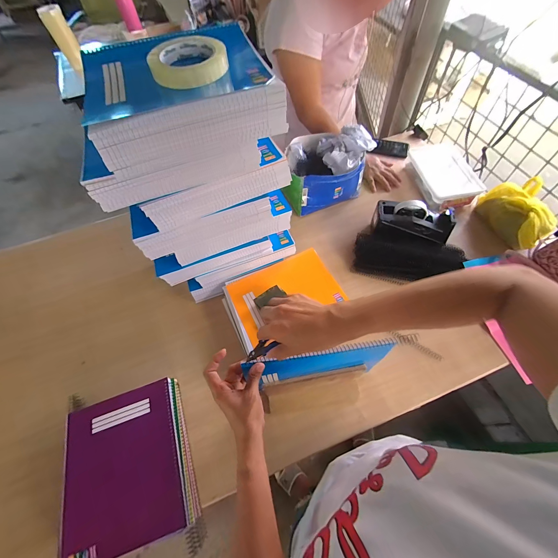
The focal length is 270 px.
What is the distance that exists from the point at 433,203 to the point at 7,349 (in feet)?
4.082

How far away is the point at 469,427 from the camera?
1.226m

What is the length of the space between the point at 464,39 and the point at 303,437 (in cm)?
110.2

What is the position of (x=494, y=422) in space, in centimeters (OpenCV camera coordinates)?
(97.6, 64.7, 118.1)

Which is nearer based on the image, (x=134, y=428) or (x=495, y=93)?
(x=134, y=428)

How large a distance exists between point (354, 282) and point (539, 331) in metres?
0.461

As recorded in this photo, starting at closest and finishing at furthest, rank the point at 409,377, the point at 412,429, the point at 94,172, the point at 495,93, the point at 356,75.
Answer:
the point at 94,172, the point at 409,377, the point at 495,93, the point at 356,75, the point at 412,429

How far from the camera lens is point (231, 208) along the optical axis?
489mm

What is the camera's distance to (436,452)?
0.780 feet

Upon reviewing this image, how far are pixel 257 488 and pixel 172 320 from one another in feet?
1.602

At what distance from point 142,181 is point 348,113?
2.982 ft

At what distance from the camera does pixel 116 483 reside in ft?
1.586

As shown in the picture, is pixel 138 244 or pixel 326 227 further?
pixel 326 227

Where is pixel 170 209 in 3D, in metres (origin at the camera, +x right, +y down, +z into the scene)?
(-0.178, -0.114, 0.438)

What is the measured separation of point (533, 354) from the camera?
0.257 meters

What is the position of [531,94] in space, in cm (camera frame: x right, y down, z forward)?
(64.4, -47.0, 66.8)

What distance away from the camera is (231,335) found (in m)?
0.671

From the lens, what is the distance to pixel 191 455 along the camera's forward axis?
1.761ft

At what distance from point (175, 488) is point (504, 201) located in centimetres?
103.0

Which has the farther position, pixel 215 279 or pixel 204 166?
pixel 215 279

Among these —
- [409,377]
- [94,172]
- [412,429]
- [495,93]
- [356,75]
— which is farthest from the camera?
[412,429]

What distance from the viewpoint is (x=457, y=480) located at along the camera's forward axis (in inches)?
7.99

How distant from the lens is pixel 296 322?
0.322m
